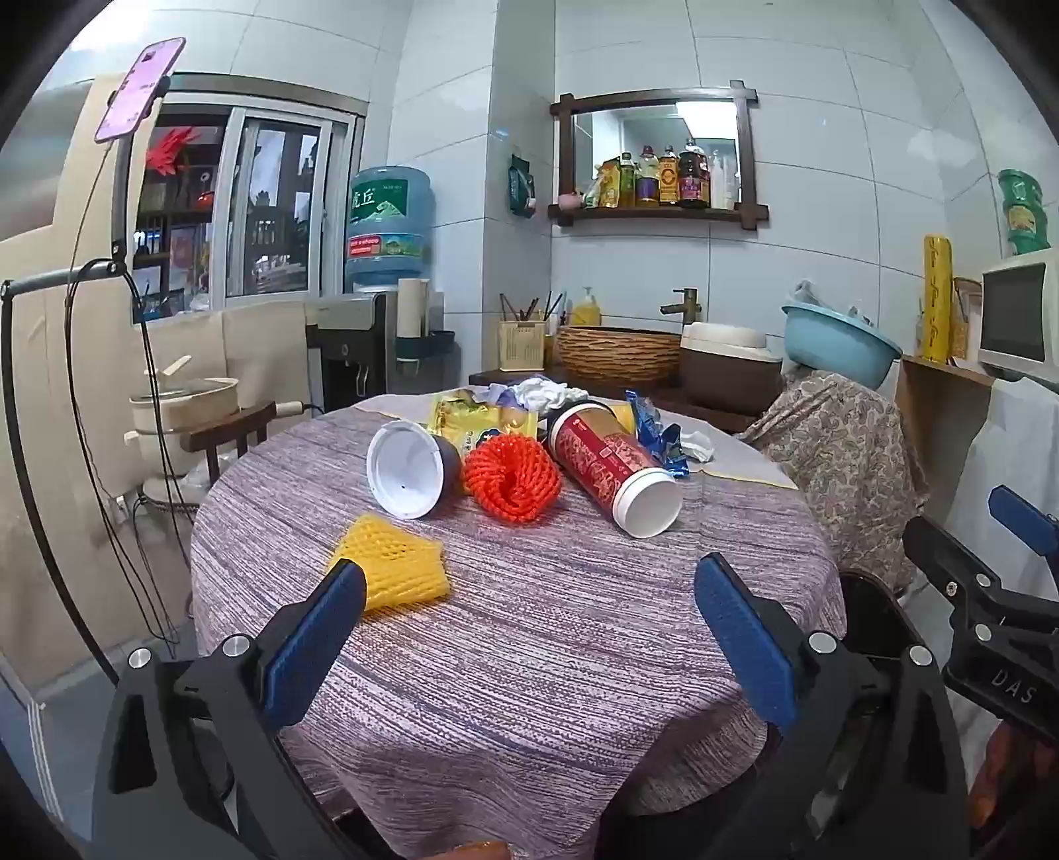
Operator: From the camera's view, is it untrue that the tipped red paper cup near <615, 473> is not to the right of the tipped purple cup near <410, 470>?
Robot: Yes
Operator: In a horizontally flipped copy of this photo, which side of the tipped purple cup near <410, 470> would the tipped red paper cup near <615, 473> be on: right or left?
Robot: Left
